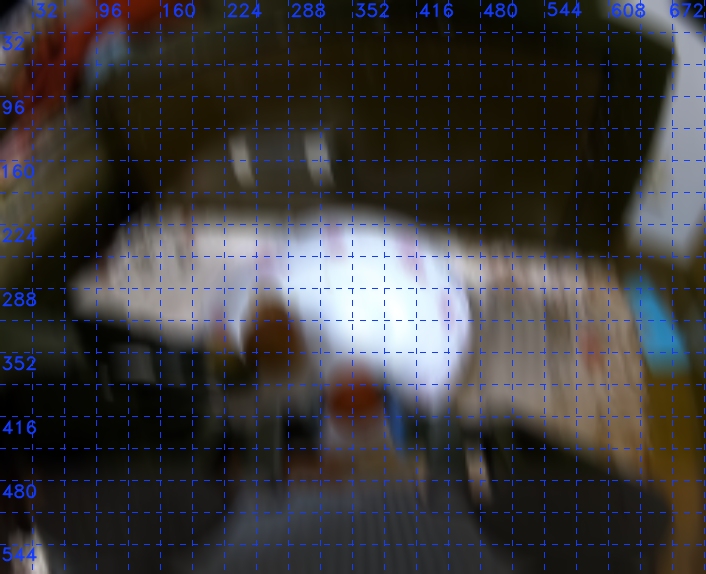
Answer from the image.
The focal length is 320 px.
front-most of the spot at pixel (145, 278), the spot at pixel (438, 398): spot at pixel (438, 398)
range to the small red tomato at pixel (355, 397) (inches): 5.2
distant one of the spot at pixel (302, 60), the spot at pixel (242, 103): spot at pixel (242, 103)
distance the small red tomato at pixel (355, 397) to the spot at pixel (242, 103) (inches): 9.3
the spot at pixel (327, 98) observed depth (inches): 7.7
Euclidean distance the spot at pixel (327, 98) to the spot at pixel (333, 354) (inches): 7.1
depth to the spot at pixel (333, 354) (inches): 8.5
